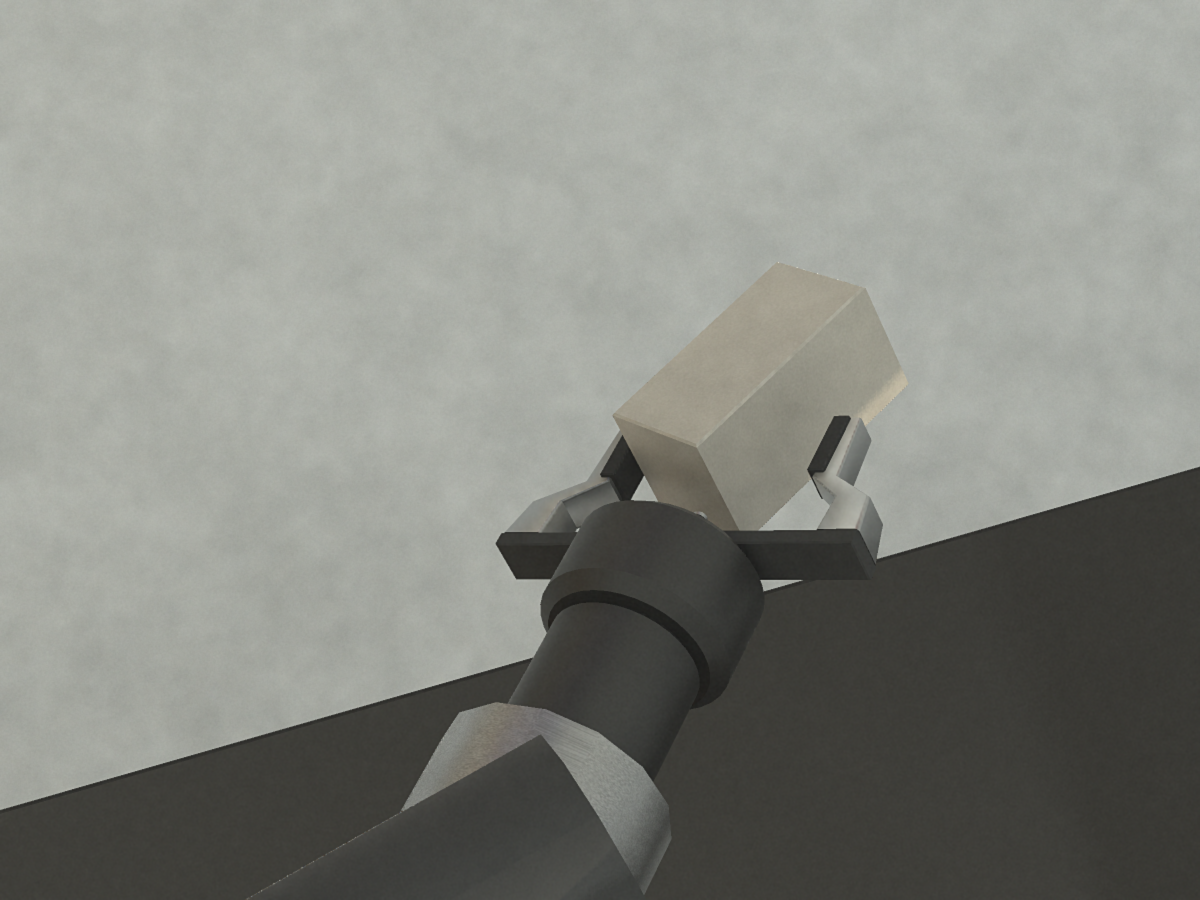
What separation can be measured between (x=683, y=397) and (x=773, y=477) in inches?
1.57

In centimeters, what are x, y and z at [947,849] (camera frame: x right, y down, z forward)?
(12.6, 14.5, 103.5)

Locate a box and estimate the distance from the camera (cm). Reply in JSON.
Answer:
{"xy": [760, 396], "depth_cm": 93.1}

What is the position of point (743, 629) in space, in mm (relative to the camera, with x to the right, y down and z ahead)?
(45, 56, 888)

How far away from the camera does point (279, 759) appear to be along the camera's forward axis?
104.9 centimetres

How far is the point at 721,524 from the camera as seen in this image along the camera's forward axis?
37.30 inches

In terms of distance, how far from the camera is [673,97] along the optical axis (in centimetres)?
181.7

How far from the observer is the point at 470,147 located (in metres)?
1.807

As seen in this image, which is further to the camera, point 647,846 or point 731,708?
point 731,708

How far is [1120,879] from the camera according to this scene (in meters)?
1.031

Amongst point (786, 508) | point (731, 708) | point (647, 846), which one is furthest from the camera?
point (786, 508)

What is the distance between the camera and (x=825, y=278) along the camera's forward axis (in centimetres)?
96.0

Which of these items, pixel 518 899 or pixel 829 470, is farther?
pixel 829 470

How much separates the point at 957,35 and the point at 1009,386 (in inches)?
9.48

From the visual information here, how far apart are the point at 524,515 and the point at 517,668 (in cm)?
12.1

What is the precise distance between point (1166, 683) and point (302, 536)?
77.5cm

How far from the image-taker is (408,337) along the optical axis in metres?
1.765

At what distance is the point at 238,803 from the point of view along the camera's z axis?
1044 millimetres
